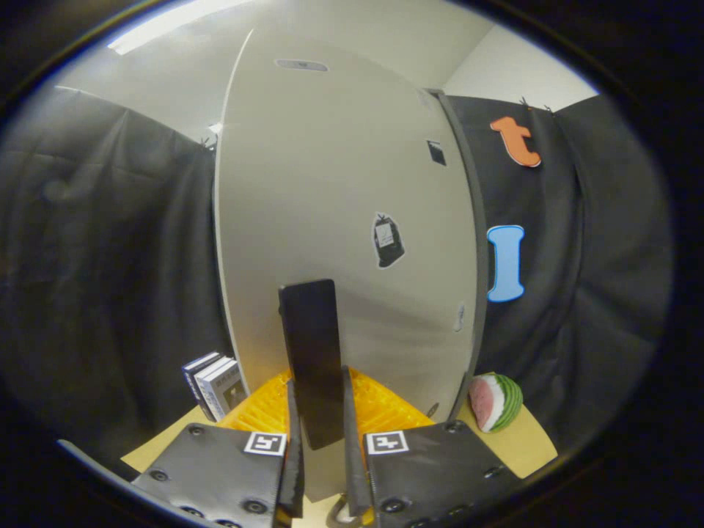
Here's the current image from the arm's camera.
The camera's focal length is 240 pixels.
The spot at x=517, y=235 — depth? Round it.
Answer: 71 centimetres
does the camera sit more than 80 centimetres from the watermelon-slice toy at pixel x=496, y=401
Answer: No
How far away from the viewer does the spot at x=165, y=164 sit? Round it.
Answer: 64 centimetres
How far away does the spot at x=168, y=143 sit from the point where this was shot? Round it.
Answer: 63 centimetres
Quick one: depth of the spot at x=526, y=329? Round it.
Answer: 73 centimetres
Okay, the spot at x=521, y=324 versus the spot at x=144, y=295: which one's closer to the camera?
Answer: The spot at x=144, y=295
